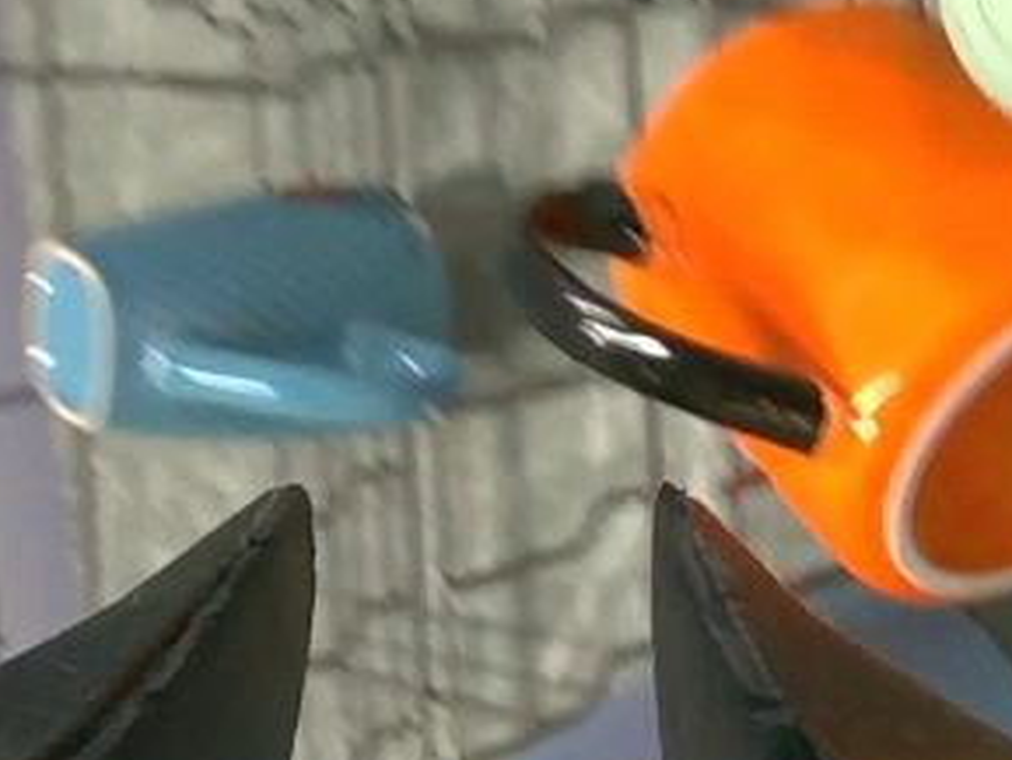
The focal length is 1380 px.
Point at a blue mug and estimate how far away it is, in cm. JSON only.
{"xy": [236, 323], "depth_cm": 37.7}
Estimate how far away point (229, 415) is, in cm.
38.7
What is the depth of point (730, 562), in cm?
11.9
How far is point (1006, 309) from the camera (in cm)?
20.8
